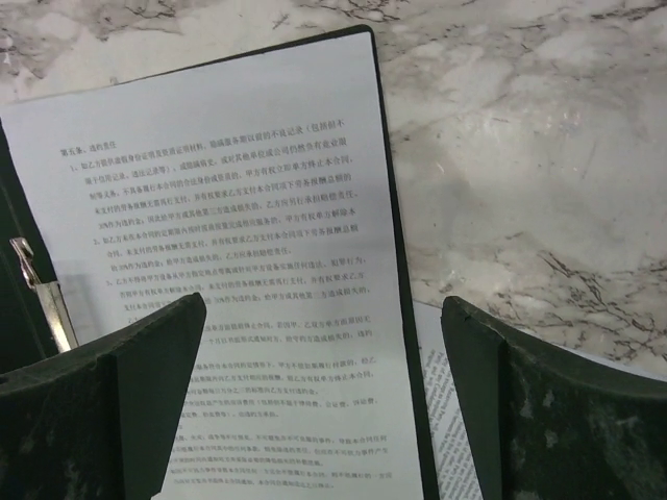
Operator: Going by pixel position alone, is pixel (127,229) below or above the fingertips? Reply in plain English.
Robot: Pixel (127,229) appears above the fingertips in the image.
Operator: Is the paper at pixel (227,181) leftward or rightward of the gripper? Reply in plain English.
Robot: That's left.
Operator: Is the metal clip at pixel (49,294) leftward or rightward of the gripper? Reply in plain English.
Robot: That's left.
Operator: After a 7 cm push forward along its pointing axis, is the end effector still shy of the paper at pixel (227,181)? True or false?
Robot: true
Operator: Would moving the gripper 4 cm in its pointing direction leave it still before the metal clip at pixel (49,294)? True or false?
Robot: true
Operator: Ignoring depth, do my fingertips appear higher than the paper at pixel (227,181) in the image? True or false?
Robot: False.
